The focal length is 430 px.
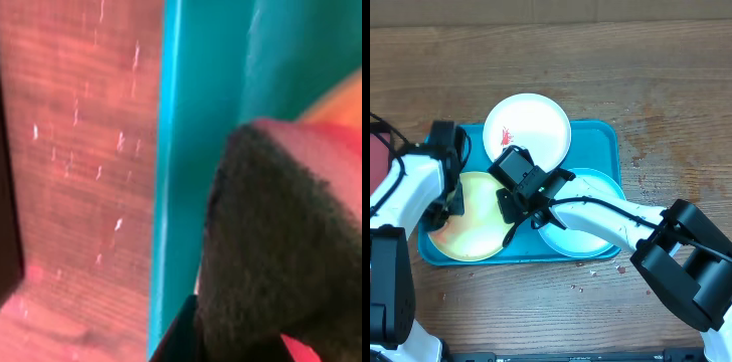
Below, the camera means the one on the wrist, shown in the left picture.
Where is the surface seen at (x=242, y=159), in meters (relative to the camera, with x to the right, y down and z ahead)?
(0.011, -0.004, 0.076)

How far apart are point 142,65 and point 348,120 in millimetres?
54

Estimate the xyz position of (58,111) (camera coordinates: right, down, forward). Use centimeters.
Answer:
(-3.6, -2.1, 13.1)

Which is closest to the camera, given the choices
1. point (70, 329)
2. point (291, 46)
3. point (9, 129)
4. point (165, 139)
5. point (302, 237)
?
point (302, 237)

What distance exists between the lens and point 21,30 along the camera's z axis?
4.94 inches

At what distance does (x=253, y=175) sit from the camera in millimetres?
74

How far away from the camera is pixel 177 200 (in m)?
0.12

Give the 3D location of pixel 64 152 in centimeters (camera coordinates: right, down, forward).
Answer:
(-3.6, -0.9, 13.7)

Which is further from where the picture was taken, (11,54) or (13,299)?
(13,299)

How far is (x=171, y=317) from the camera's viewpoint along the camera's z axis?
5.60 inches

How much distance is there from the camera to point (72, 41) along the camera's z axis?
0.12m

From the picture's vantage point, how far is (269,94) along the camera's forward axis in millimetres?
98

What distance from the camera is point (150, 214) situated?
0.430 feet

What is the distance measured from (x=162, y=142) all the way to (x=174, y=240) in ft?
0.10

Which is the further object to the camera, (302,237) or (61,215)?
(61,215)

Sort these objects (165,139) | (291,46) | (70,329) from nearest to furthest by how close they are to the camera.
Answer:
(291,46), (165,139), (70,329)

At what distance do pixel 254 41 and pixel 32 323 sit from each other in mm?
147

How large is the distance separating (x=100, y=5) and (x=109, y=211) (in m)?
0.06

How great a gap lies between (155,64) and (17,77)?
0.158 feet

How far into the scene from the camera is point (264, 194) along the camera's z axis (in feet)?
0.24

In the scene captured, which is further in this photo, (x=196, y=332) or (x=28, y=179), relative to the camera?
(x=28, y=179)

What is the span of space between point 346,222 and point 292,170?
0.49 inches

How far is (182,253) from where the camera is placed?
130 mm
